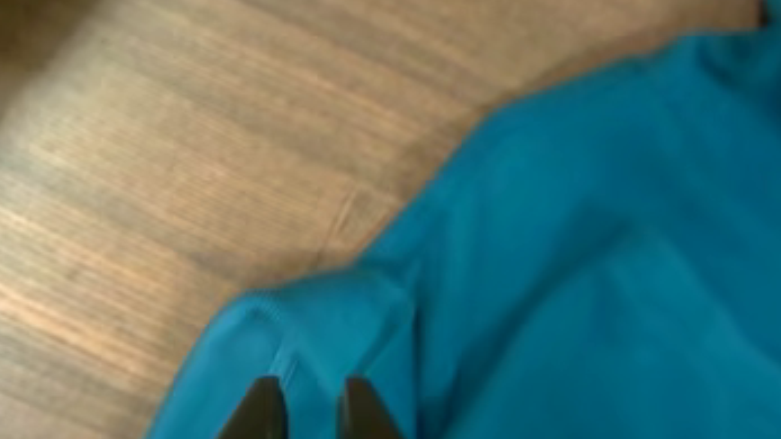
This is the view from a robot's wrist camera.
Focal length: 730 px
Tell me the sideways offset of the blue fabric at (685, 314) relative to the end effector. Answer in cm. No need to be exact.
15 centimeters right
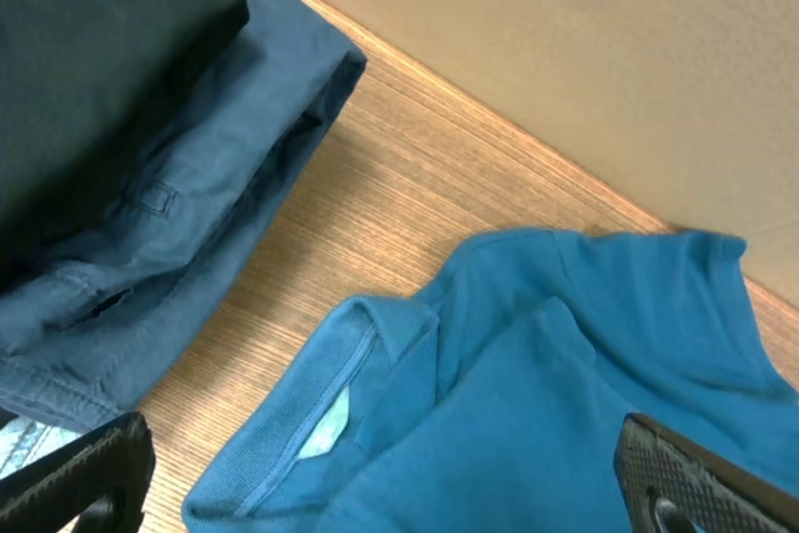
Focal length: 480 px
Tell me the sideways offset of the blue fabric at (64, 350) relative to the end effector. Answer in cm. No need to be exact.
14 centimeters left
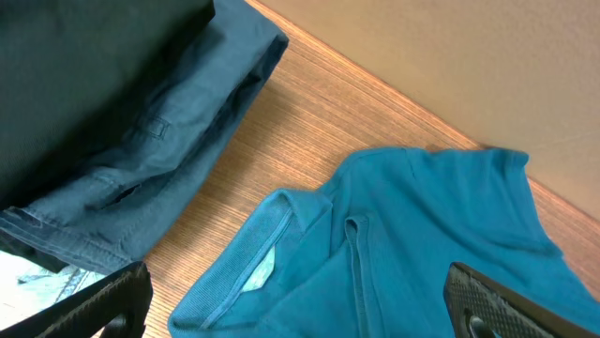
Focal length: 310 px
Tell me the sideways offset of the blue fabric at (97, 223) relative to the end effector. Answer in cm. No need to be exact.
14 centimeters left
